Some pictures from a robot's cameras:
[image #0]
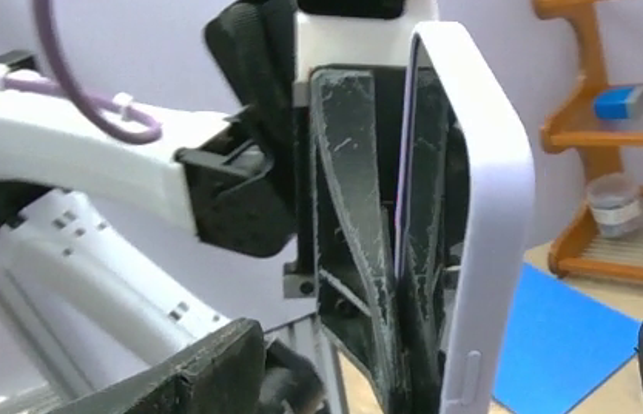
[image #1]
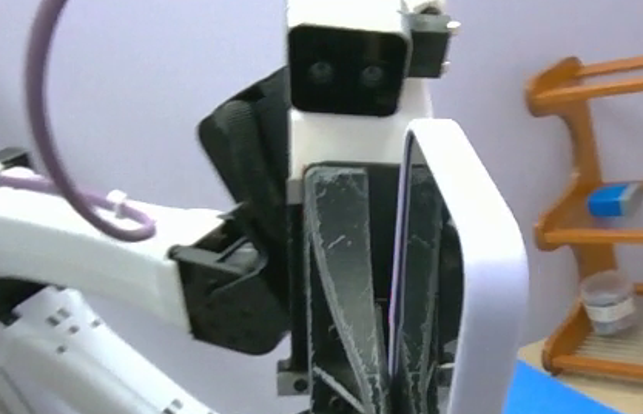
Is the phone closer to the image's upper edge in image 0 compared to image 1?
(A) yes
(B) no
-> (A) yes
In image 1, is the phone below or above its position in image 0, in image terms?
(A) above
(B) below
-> (B) below
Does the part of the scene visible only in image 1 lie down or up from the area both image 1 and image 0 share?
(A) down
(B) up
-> (B) up
